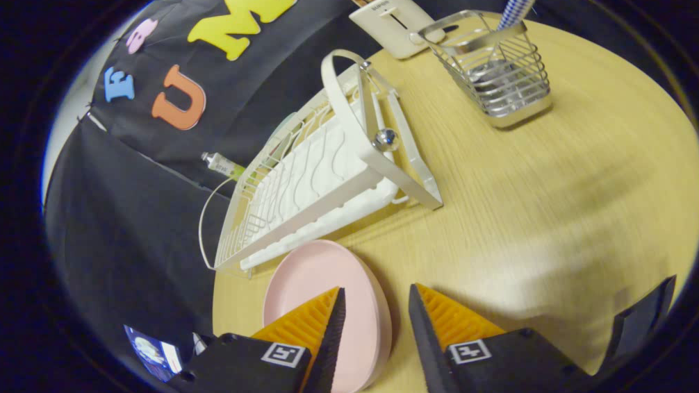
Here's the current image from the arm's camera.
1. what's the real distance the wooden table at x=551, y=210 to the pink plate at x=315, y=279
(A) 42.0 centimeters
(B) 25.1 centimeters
B
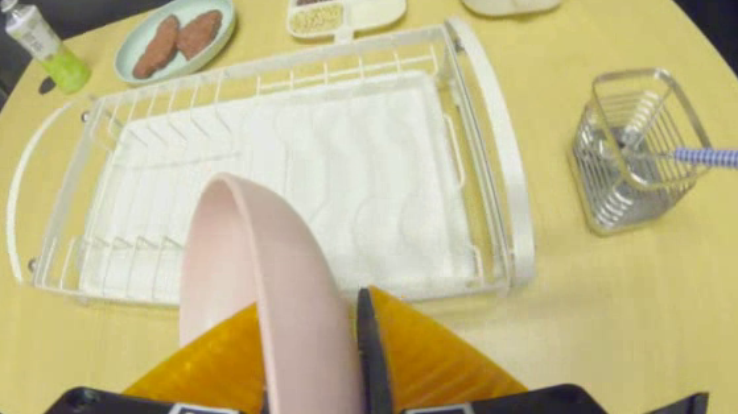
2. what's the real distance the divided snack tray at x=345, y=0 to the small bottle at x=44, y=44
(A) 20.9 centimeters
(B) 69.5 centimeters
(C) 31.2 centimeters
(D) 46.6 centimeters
D
